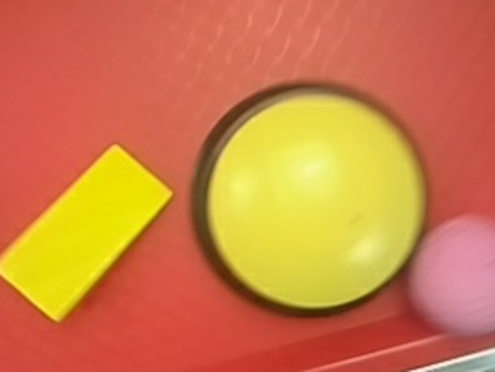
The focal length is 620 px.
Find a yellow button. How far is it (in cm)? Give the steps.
Pixel: (314, 200)
Edges: (310, 85), (310, 314)
Size in the image = 314 - 85 = 229 px
Physical size: about 7.9 cm
Distance = focal length * physical size / size in the image = 620 * 7.9 / 229 = 21.4 cm
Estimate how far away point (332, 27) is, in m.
0.23
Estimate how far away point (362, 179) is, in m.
0.20
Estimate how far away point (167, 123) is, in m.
0.24
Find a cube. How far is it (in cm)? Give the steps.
Pixel: (85, 232)
Edges: (24, 296), (143, 166)
Size in the image = sqrt((143 - 24)^2 + (296 - 166)^2) = 176 px
Physical size: about 6.4 cm
Distance = focal length * physical size / size in the image = 620 * 6.4 / 176 = 22.5 cm
